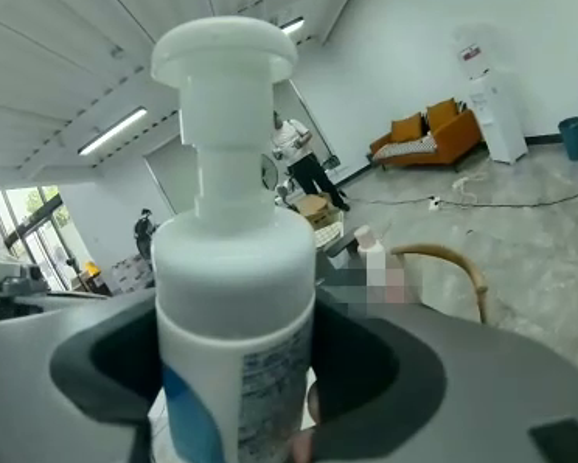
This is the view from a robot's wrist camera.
How much distance separates the camera from the spot at (103, 187)?
A) 1.96 metres
B) 3.89 metres
-> B
Does the spot at (344, 204) sit beyond the 6 metres mark from the camera?
A) No
B) Yes
-> A
From this vantage point, how far off is the spot at (457, 142)?
A) 2.26 metres
B) 3.74 metres
-> A
Need depth of the spot at (319, 185) from the camera.
A) 3.13 metres
B) 1.98 metres
-> A
Estimate the camera's range to the spot at (412, 11).
A) 1.84 metres
B) 2.90 metres
-> A
Estimate how far from the lens the spot at (107, 286) is.
A) 1.64 metres
B) 4.47 metres
C) 7.38 metres
D) 2.70 metres
-> B
What is the depth value of the spot at (165, 187)?
A) 0.91 metres
B) 0.43 metres
C) 1.95 metres
D) 4.16 metres
-> D
Estimate the distance that separates the spot at (412, 11) and the spot at (165, 187).
A) 8.69 metres
B) 4.86 metres
-> B
